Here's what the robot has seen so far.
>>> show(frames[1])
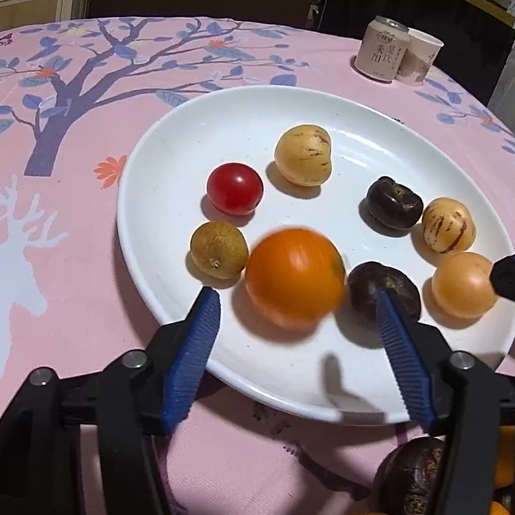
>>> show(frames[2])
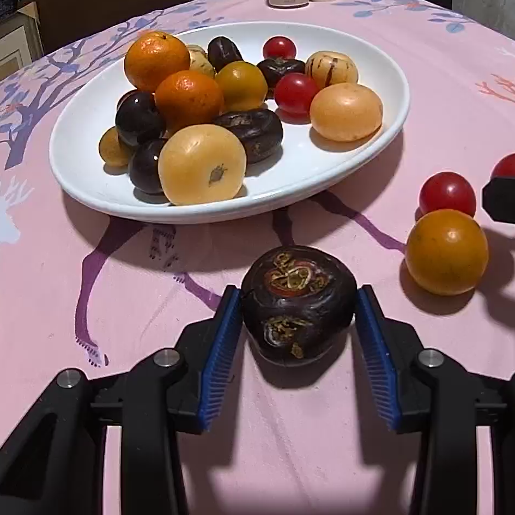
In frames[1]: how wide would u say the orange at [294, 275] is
4.4 cm
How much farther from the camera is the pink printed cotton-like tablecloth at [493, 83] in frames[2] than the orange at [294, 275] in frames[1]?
14.6 cm
